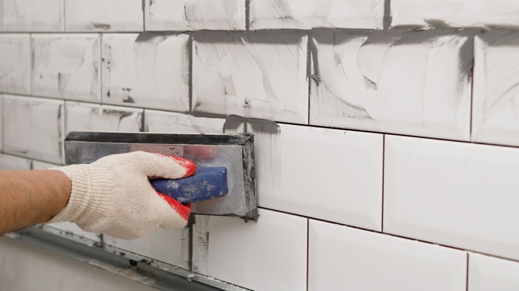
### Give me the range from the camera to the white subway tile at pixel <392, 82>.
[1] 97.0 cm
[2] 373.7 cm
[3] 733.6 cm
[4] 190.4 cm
[1]

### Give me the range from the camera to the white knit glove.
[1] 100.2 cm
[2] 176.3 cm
[1]

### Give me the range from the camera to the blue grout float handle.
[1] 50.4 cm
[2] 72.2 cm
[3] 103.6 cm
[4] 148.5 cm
[3]

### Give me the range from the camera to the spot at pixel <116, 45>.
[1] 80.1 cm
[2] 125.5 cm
[2]

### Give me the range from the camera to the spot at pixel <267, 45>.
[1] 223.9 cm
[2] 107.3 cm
[2]

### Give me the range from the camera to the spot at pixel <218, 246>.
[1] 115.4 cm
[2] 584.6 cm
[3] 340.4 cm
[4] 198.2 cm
[1]

